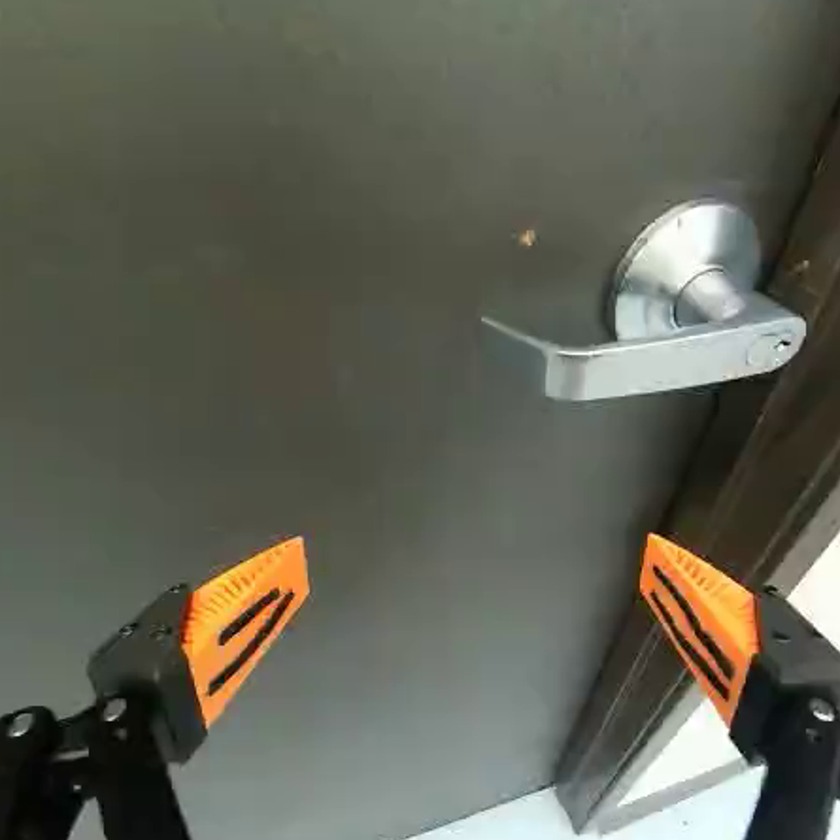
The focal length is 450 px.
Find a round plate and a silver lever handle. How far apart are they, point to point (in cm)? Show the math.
Round plate: pixel (701, 236), depth ≈ 21.8 cm
Silver lever handle: pixel (697, 302), depth ≈ 21.9 cm
Difference in the image plane ≈ 3.2 cm
Depth difference = 21.9 - 21.8 = 0.1 cm
Total distance = √(difference in the image plane² + depth difference²) = √(3.2² + 0.1²) = 3.2 cm
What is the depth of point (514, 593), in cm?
38.2
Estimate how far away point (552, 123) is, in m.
0.180
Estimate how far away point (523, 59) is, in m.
0.165
